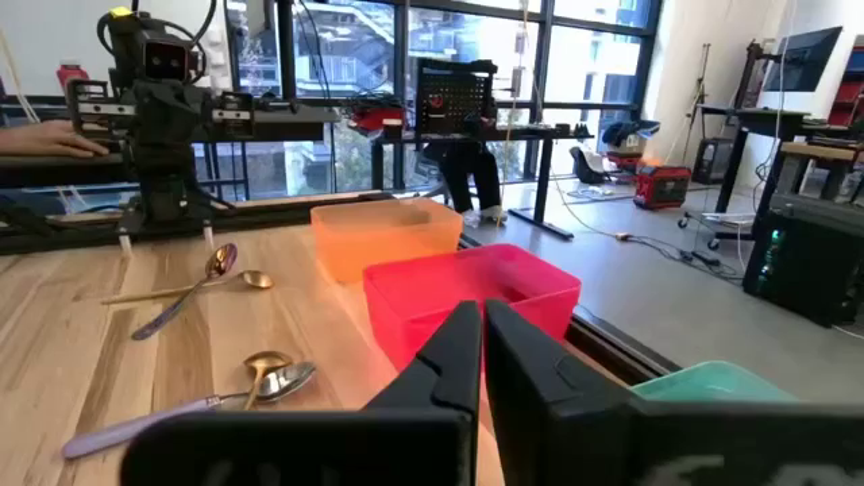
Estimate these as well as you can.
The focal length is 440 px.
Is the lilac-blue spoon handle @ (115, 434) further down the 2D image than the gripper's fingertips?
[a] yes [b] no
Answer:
[a]
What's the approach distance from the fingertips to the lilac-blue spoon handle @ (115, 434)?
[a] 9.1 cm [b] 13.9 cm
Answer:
[b]
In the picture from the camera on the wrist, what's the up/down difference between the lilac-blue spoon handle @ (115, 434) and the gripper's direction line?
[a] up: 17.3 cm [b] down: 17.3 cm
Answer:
[b]
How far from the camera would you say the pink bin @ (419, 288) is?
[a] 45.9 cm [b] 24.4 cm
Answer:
[a]
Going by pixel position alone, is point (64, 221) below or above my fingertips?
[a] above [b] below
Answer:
[a]
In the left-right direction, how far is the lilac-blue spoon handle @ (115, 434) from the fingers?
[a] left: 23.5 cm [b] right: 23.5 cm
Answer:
[a]
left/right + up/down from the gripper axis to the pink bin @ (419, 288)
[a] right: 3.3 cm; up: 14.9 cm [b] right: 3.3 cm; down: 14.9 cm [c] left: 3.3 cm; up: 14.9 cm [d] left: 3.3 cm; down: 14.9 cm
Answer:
[d]
